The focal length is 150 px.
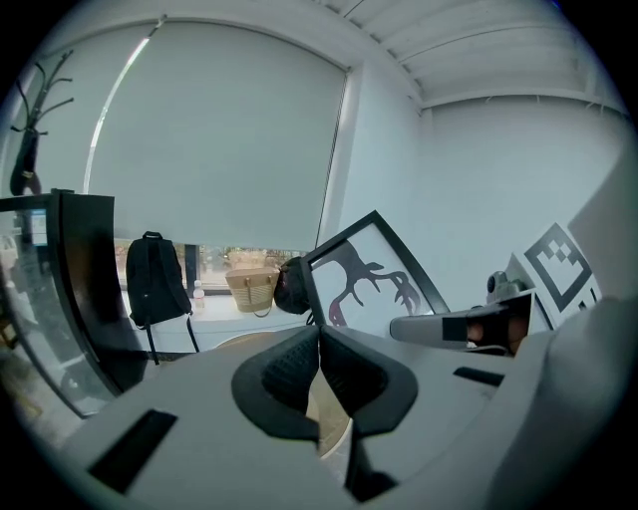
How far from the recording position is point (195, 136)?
64.8 centimetres

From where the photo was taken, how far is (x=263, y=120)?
822 mm

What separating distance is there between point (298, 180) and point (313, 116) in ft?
1.911

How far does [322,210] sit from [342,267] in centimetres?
110.0

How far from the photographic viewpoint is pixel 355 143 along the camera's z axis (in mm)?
986

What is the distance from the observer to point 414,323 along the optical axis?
0.384 feet

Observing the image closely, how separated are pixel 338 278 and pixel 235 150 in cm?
107.6

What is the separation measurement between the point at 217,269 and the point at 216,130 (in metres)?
0.993

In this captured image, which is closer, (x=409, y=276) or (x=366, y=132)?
(x=409, y=276)

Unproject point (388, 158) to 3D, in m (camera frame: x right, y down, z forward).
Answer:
(0.645, -0.848, 1.183)

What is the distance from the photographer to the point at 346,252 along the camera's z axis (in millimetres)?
203

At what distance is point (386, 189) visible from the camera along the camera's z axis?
1.241 metres

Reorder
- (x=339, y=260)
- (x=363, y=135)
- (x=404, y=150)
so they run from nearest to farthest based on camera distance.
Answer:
1. (x=339, y=260)
2. (x=363, y=135)
3. (x=404, y=150)

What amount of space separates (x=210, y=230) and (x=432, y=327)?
1104mm

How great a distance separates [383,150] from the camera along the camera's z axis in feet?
3.726

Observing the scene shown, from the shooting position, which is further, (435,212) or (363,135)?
(435,212)

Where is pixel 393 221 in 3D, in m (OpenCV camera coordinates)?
(0.740, -0.291, 1.376)

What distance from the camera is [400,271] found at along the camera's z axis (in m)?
0.160

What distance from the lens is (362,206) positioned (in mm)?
1142

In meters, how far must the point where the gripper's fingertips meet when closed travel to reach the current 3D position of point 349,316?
0.066

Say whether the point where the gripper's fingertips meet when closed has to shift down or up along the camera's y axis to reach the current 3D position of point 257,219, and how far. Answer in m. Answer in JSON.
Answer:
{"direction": "up", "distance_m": 0.273}

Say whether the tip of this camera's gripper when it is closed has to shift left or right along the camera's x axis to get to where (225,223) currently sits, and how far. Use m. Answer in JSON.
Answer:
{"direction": "left", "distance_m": 0.608}

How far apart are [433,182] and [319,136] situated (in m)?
1.315

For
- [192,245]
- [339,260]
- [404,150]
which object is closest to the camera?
[339,260]

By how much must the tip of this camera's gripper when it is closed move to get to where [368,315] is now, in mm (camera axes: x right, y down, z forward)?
(49, 19, 48)

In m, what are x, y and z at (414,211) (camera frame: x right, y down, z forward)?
(1.118, -0.461, 1.550)

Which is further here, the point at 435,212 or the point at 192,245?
the point at 435,212
